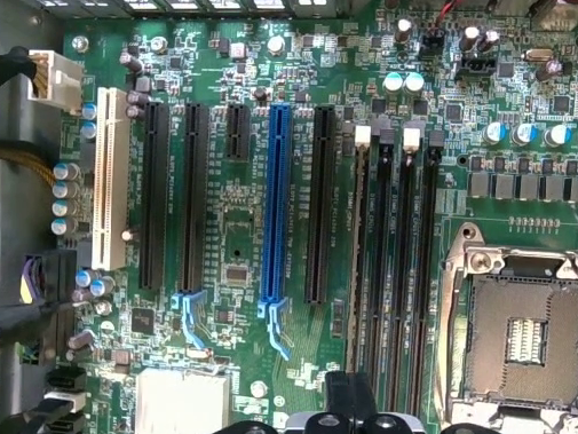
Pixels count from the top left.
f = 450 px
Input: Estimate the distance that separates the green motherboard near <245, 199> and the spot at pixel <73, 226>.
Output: 90 millimetres.
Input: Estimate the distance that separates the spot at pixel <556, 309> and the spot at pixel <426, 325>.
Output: 58 millimetres.
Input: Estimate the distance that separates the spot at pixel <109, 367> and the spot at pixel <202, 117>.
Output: 136 millimetres.
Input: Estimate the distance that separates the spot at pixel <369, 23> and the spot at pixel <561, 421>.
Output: 200 millimetres.
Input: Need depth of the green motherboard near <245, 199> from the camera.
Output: 219 millimetres.
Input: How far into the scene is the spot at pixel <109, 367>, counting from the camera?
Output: 235 millimetres.
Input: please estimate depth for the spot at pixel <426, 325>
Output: 203 millimetres.
